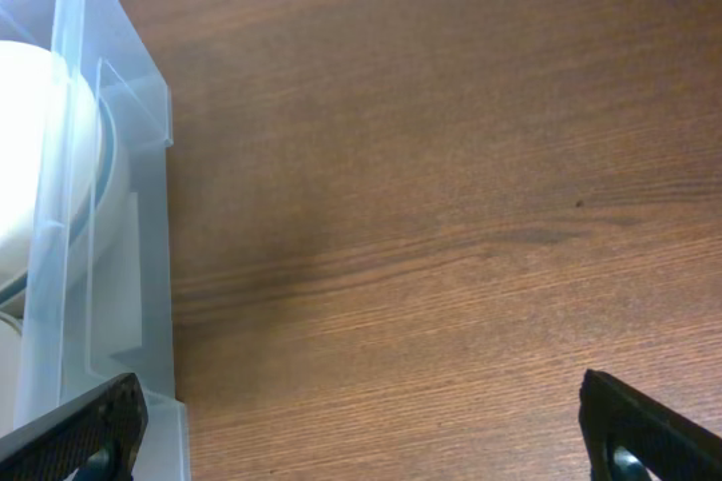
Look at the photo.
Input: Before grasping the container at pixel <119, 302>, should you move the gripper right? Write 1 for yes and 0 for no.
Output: 0
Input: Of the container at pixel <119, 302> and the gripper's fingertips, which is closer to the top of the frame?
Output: The container at pixel <119, 302>.
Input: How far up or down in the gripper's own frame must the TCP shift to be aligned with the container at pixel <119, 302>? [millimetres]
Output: Down by 95 millimetres.
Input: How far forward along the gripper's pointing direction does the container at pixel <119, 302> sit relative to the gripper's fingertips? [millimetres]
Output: Approx. 184 millimetres.
